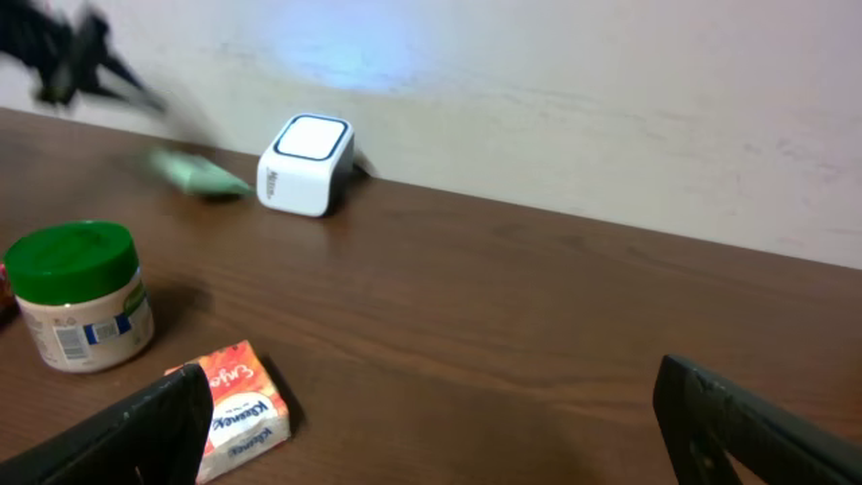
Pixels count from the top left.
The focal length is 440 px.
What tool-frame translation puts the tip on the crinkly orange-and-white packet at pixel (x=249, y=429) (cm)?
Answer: Looks like 9.7 cm left, 12.0 cm down and 9.9 cm forward.
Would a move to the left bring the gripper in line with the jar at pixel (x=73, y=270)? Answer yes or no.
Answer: yes
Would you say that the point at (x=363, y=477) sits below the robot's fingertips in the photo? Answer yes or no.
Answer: Yes.
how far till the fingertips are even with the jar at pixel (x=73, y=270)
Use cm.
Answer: 14.7 cm forward.
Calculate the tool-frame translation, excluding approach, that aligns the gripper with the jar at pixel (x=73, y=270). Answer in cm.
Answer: To center the jar at pixel (x=73, y=270) on the tool axis, the gripper moves 20.5 cm left and 4.8 cm down.
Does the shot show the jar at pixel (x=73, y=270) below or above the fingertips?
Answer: The jar at pixel (x=73, y=270) appears above the fingertips in the shot.
